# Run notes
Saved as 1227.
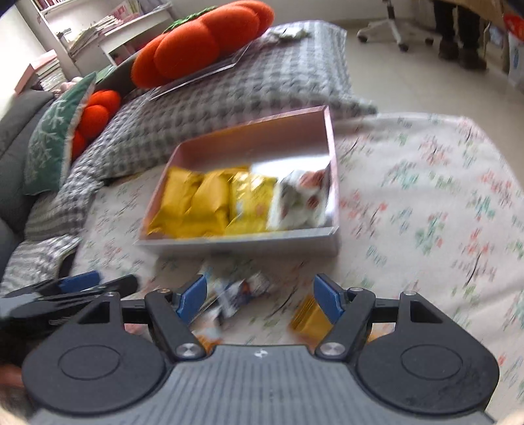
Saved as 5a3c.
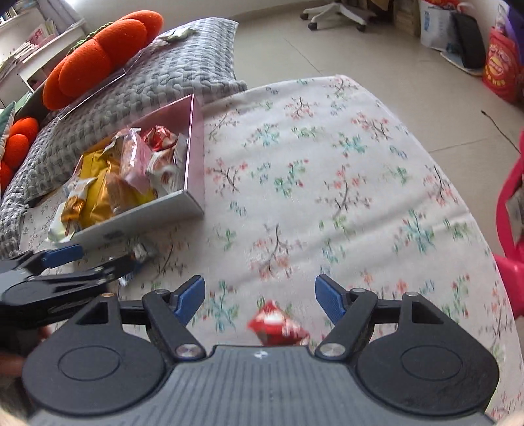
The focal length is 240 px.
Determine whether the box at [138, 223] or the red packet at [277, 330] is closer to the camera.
the red packet
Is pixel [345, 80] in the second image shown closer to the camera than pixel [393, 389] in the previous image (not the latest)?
no
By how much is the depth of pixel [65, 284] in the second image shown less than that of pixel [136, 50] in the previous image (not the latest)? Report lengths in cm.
128.0 centimetres
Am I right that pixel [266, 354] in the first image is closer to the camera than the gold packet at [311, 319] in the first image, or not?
yes
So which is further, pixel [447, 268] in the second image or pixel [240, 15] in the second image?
pixel [240, 15] in the second image
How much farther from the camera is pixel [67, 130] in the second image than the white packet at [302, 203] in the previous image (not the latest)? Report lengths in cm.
16.6 centimetres
